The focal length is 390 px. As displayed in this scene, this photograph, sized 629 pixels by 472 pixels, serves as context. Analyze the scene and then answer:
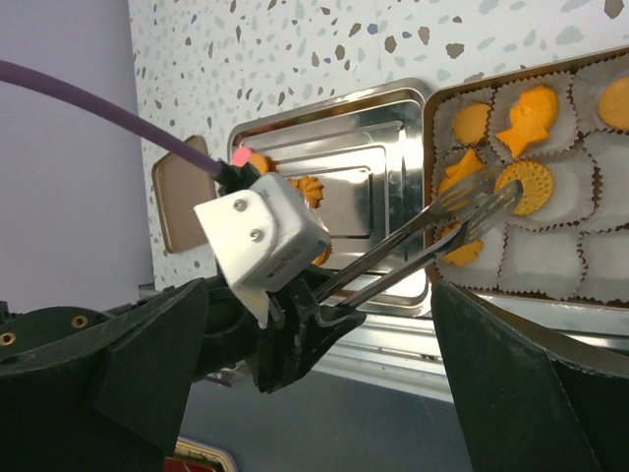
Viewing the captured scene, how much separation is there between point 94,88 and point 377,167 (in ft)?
2.275

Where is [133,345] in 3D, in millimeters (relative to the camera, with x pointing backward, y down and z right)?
(-92, 25, -45)

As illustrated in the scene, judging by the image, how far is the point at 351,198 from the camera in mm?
481

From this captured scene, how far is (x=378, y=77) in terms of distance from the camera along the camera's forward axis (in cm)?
44.3

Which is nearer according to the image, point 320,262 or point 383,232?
point 383,232

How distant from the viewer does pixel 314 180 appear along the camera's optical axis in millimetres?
511

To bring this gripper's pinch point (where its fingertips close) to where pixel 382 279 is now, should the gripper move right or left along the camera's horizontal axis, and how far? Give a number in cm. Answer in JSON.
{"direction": "right", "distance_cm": 4.8}

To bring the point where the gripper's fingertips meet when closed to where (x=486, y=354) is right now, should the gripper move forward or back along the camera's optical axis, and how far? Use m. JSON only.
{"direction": "back", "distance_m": 0.050}

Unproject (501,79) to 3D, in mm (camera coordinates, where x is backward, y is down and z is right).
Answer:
(-324, -138, 152)

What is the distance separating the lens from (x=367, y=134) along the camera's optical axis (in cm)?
45.8

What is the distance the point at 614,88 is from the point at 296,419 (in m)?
0.540

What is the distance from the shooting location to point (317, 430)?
0.543 m

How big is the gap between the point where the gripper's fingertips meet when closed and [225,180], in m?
0.083

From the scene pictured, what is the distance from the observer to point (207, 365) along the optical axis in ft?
0.725

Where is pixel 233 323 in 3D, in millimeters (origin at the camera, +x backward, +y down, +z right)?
(-226, 47, -52)

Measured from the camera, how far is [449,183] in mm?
365

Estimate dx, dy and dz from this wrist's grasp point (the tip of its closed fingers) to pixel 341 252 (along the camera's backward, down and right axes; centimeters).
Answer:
(-34.8, -0.5, 2.6)

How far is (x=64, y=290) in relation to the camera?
0.748 m

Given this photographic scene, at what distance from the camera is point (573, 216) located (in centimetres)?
32.0

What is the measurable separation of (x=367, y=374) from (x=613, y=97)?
1.231 feet

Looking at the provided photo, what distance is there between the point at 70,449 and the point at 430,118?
367mm

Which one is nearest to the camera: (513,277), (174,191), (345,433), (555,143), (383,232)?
(555,143)

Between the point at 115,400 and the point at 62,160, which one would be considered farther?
the point at 62,160

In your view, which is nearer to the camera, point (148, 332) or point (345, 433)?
point (148, 332)

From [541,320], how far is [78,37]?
3.166 feet

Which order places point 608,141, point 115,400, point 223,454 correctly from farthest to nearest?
point 223,454 > point 608,141 > point 115,400
